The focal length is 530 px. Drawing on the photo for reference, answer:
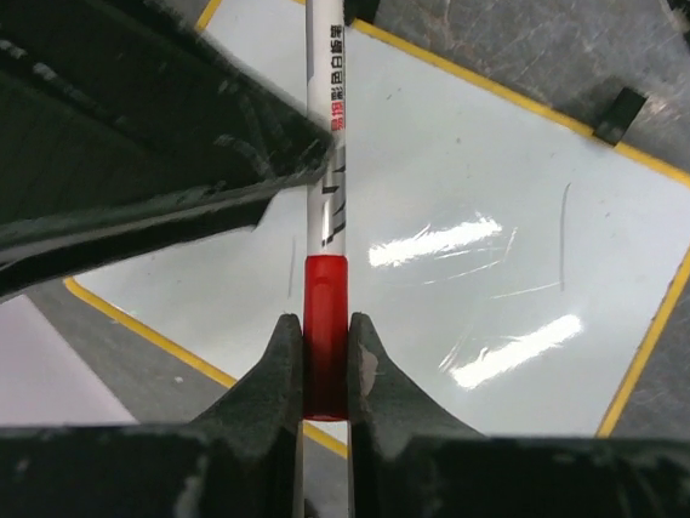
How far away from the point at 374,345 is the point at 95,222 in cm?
6.1

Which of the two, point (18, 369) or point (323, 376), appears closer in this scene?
point (323, 376)

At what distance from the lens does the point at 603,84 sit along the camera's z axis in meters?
0.284

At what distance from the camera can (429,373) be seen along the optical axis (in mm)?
268

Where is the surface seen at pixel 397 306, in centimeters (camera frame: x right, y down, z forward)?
(2.7, 2.5, 27.2)

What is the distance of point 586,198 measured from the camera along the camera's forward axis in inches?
10.76

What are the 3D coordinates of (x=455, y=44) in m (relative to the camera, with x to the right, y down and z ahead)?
(0.064, -0.124, 0.303)

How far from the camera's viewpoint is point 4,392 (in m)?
0.625

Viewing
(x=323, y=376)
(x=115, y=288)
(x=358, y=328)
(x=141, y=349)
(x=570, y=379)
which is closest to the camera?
(x=323, y=376)

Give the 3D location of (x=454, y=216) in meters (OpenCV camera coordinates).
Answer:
(0.057, -0.022, 0.276)

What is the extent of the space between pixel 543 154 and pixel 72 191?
244 millimetres

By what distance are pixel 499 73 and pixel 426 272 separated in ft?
0.413

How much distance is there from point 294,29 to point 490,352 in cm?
20.7

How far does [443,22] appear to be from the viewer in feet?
0.983

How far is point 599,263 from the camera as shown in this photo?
0.882 ft

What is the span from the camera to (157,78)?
101 mm

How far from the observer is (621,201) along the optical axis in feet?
0.892

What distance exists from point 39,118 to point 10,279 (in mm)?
44

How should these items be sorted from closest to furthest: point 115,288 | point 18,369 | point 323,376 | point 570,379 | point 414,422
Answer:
point 414,422, point 323,376, point 570,379, point 115,288, point 18,369

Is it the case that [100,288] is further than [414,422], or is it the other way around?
[100,288]

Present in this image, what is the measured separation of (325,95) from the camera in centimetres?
13.2

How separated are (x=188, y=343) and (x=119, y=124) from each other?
198 millimetres

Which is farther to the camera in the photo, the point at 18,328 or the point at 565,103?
the point at 18,328
